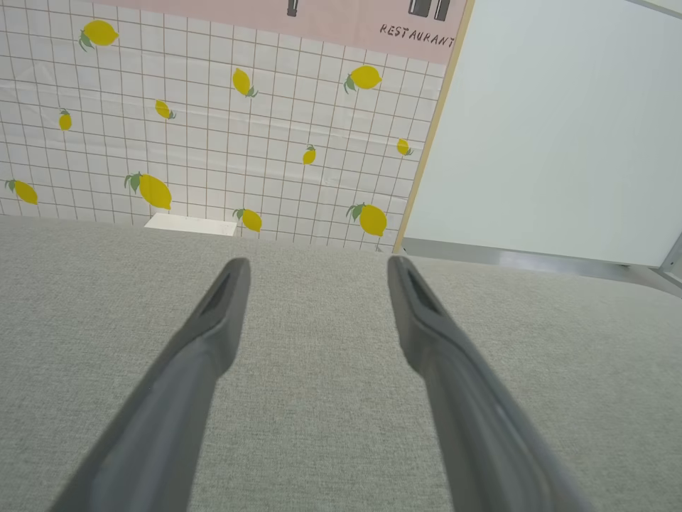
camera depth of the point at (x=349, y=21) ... 72.8 centimeters.
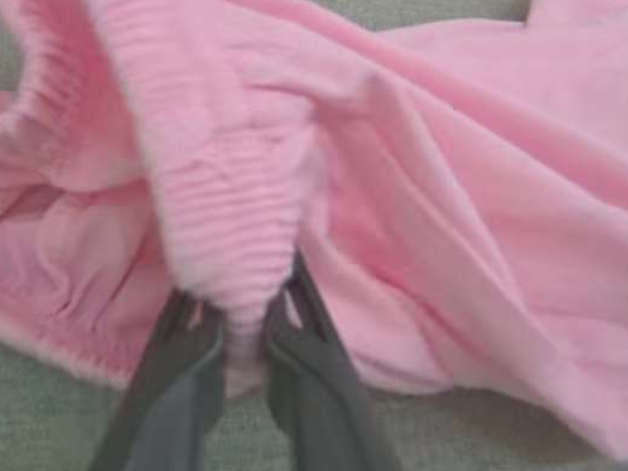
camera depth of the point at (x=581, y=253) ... 13.3 centimeters.
